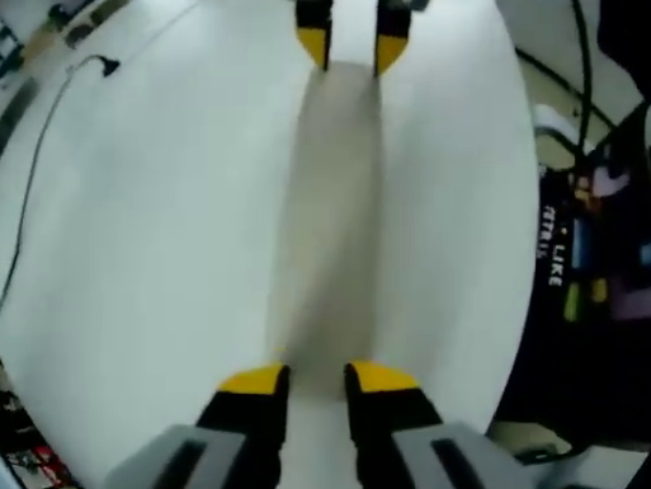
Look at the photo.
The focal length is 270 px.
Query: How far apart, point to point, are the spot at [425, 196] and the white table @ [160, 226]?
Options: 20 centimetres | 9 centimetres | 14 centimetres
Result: 20 centimetres
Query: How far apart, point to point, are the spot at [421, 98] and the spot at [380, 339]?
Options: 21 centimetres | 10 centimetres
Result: 21 centimetres
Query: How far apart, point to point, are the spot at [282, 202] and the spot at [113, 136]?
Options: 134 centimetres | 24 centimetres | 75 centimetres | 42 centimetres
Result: 24 centimetres
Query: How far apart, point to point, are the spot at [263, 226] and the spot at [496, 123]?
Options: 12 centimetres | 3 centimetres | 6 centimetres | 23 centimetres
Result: 23 centimetres
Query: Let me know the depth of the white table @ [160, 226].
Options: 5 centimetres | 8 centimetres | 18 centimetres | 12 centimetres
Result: 18 centimetres
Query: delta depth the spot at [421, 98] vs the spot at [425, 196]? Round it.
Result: 3 centimetres
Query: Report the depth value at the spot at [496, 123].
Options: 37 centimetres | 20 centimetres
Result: 20 centimetres
